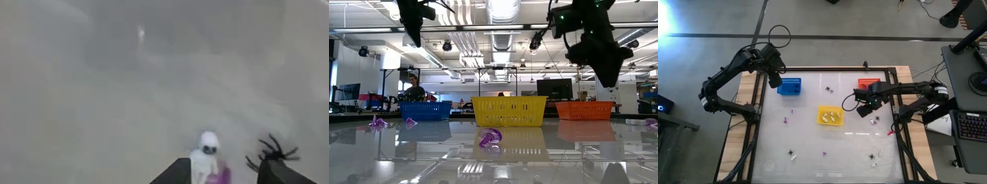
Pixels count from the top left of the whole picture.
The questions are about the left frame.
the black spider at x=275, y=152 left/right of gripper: right
